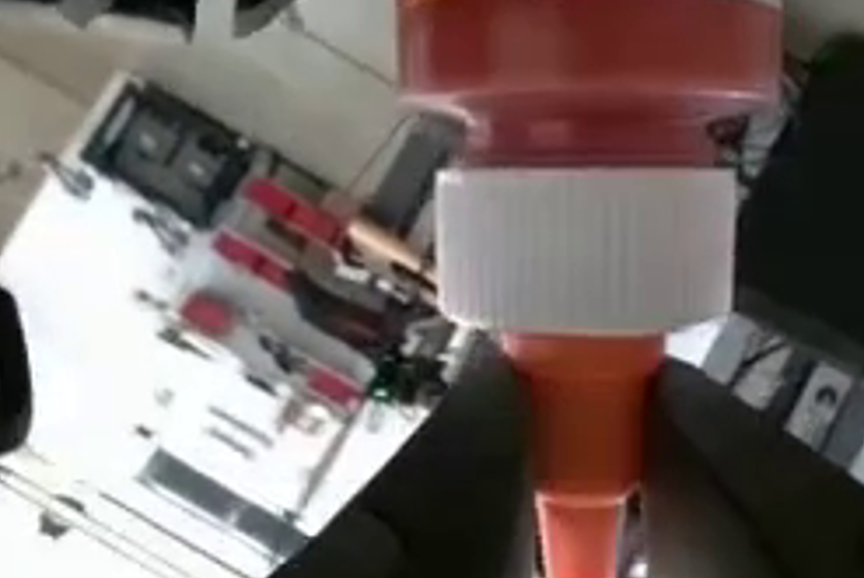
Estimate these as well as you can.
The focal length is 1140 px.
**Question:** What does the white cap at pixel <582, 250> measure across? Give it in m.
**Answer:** 0.013 m

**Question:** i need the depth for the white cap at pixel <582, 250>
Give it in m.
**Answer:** 0.087 m

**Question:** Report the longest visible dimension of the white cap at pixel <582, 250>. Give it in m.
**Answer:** 0.024 m

